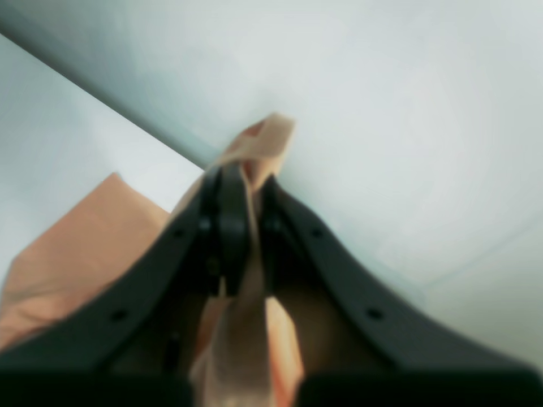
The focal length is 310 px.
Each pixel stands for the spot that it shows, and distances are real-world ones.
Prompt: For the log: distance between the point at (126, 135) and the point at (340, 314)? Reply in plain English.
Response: Approximately 537 millimeters.

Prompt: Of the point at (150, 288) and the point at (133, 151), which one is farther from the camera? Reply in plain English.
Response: It's the point at (133, 151).

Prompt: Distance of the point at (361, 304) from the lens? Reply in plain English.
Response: 62 millimeters.

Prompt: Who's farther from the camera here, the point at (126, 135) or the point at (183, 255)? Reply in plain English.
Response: The point at (126, 135) is further.

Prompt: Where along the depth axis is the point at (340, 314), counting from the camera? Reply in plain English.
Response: Approximately 64 millimeters.

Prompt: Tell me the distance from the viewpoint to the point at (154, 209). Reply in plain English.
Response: The camera is 469 millimeters from the point at (154, 209).

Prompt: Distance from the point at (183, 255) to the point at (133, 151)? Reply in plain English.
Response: Just about 488 millimeters.

